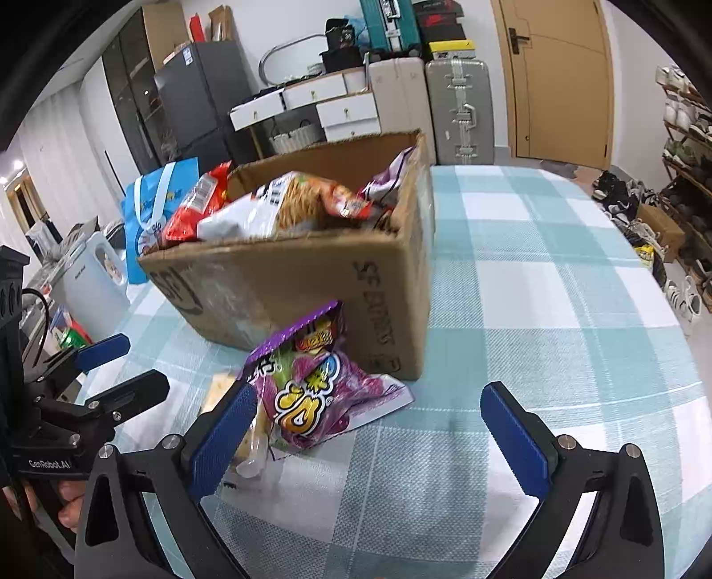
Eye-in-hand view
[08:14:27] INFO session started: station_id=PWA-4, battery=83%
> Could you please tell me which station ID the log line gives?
PWA-4
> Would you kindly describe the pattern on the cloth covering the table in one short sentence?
The cloth has a checked pattern of blue-green and white squares.
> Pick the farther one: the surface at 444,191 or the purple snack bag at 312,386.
the surface at 444,191
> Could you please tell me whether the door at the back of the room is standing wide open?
No, it is closed.
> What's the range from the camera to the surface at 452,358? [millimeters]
185 millimeters
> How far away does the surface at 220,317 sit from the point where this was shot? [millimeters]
185 millimeters
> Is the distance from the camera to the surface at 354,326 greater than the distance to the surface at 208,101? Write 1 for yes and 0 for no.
0
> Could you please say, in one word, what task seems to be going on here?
Packing
